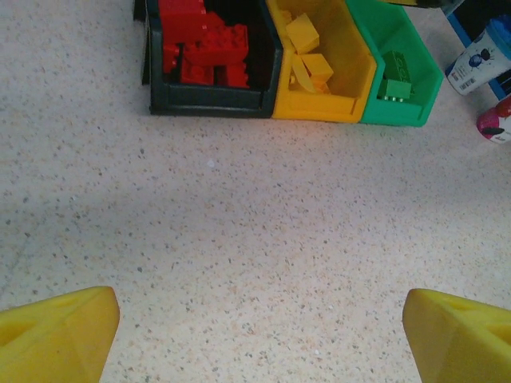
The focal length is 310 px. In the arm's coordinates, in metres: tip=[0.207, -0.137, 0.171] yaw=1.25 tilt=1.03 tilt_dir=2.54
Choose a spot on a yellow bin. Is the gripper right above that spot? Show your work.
Yellow bin: at (343, 47)
Going straight down, the gripper lands at: (167, 334)
Error right in the picture ≈ 0.156 m
Error up in the picture ≈ 0.324 m
Picture right, in the arm's axes = (cos(yaw), sin(yaw)) = (cos(1.25), sin(1.25)) = (0.315, 0.949)
Picture up, in the arm's axes = (-sin(yaw), cos(yaw)) = (-0.949, 0.315)
Move = error right · picture right + error up · picture up = 0.156 · (0.315, 0.949) + 0.324 · (-0.949, 0.315) = (-0.258, 0.250) m
Goal = tip + move = (0.207, -0.137) + (-0.258, 0.250) = (-0.051, 0.113) m
Length of the move = √((-0.258)² + 0.250²) = 0.359 m
Lined up (within 0.02 m)? 0.359 ≥ 0.02, so no
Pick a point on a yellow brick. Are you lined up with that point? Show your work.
Yellow brick: at (304, 36)
Going straight down, the gripper lands at: (167, 334)
Error right in the picture ≈ 0.111 m
Error up in the picture ≈ 0.338 m
Picture right, in the arm's axes = (cos(yaw), sin(yaw)) = (cos(1.25), sin(1.25)) = (0.315, 0.949)
Picture up, in the arm's axes = (-sin(yaw), cos(yaw)) = (-0.949, 0.315)
Move = error right · picture right + error up · picture up = 0.111 · (0.315, 0.949) + 0.338 · (-0.949, 0.315) = (-0.286, 0.212) m
Goal = tip + move = (0.207, -0.137) + (-0.286, 0.212) = (-0.079, 0.075) m
Length of the move = √((-0.286)² + 0.212²) = 0.356 m
Lined up (within 0.02 m)? 0.356 ≥ 0.02, so no
